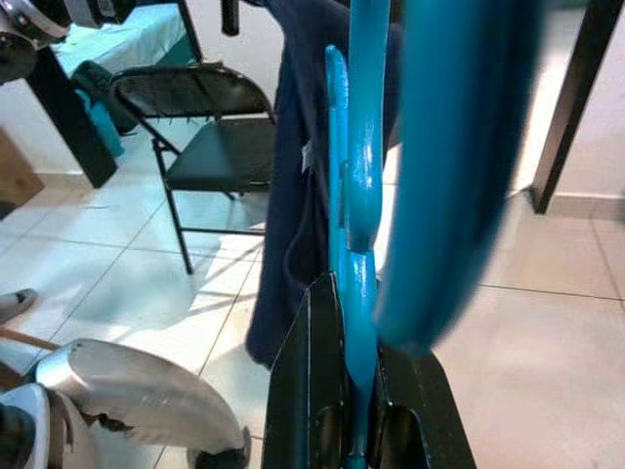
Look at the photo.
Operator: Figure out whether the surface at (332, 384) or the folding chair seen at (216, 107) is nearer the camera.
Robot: Comparing how far the folding chair seen at (216, 107) and the surface at (332, 384) are from the camera, the nearer is the surface at (332, 384).
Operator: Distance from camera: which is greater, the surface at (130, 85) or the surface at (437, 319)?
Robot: Depth comparison of the surface at (130, 85) and the surface at (437, 319): the farther is the surface at (130, 85).
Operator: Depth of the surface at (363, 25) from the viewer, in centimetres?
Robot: In camera coordinates, the surface at (363, 25) has a depth of 7.2 cm.
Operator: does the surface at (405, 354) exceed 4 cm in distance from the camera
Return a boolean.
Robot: True
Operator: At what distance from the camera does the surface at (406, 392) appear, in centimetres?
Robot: The surface at (406, 392) sits 6.7 cm from the camera.
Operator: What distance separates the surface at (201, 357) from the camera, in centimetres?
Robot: The range from the camera to the surface at (201, 357) is 115.0 cm.
